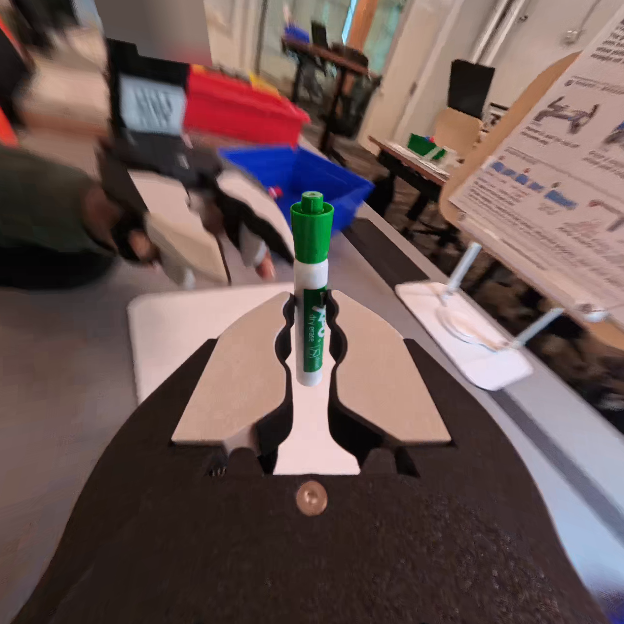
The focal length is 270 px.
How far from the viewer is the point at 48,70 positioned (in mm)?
685

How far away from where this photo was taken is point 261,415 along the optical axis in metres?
0.068

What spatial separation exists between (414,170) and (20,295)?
89.98 inches

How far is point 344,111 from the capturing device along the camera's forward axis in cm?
326.3

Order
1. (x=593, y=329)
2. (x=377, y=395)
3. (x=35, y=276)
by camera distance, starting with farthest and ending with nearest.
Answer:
(x=593, y=329), (x=35, y=276), (x=377, y=395)

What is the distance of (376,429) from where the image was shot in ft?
0.215

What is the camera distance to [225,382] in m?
0.078

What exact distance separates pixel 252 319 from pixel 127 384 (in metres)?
0.209

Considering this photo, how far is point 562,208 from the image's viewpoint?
1.072ft

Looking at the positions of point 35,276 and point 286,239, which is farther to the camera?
point 35,276

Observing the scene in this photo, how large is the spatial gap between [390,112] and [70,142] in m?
5.755

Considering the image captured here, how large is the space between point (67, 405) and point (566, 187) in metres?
0.570

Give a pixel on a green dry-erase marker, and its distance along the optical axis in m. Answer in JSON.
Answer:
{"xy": [311, 338], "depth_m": 0.149}

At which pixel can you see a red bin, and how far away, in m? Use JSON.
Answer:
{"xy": [241, 111], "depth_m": 0.720}

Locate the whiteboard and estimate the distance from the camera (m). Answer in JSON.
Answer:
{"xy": [186, 320], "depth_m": 0.310}

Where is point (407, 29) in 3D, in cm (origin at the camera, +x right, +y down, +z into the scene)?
(159.4, -468.0, 442.2)

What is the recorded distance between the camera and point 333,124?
10.482ft

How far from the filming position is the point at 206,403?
0.072 metres

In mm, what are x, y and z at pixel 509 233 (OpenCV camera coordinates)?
(268, -105, 360)

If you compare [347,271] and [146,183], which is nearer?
[146,183]
